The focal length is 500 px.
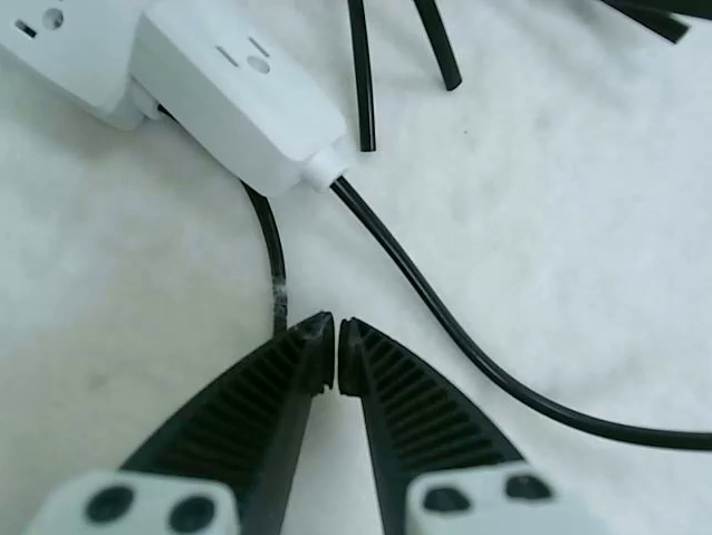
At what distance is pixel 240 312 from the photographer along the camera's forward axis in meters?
0.145

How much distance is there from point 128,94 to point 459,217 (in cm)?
9.4

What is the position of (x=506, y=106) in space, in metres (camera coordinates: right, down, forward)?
(0.044, -0.047, 0.147)

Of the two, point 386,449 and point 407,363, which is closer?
point 386,449

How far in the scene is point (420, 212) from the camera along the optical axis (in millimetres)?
146

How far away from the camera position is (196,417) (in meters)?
0.095

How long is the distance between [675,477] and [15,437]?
0.185 metres

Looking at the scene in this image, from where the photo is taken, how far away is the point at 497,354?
0.142 metres

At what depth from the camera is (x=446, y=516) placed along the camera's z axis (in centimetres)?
7.2

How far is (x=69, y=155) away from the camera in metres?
0.150

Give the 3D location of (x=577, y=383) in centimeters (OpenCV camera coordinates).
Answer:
(6.2, 3.2, 13.9)

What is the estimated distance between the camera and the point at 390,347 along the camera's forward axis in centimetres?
12.0

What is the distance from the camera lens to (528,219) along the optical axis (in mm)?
144

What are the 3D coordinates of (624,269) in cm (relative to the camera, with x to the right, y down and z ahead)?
(7.6, 0.1, 14.1)

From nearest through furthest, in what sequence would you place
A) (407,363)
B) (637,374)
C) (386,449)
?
(386,449) < (407,363) < (637,374)

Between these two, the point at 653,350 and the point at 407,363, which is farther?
the point at 653,350

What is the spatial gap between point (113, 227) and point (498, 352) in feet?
0.382

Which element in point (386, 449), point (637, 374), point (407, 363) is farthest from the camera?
point (637, 374)

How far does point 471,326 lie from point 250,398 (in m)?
0.069

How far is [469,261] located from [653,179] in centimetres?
5.8

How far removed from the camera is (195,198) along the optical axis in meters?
0.148

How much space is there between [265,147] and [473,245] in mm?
64
